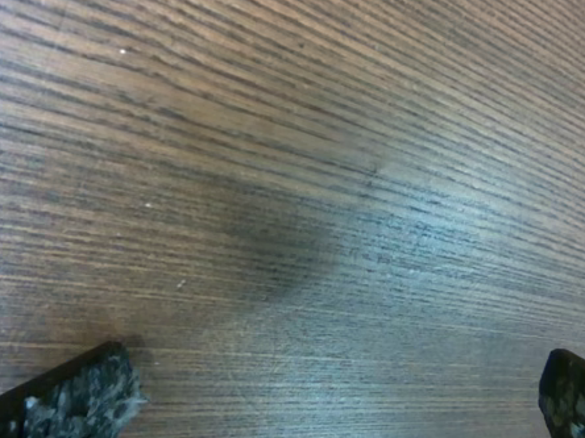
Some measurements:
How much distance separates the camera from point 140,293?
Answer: ~0.104 metres.
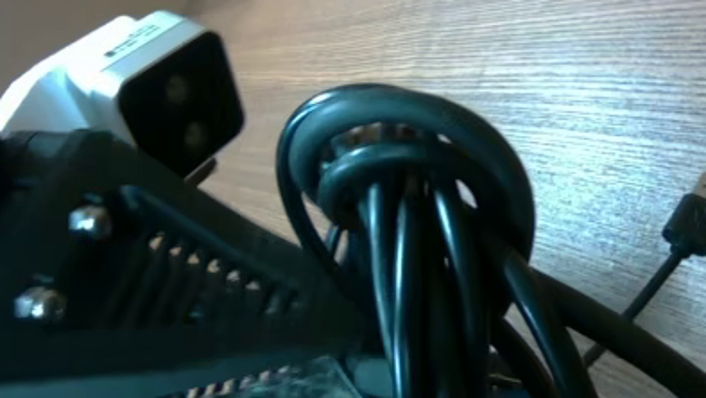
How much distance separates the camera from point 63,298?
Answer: ~0.118 metres.
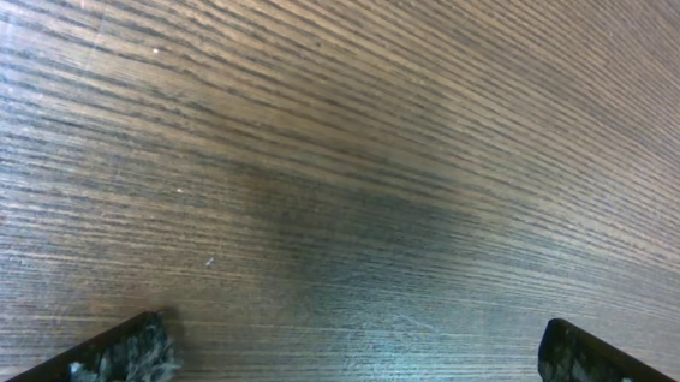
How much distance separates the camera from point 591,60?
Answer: ~0.147 metres.
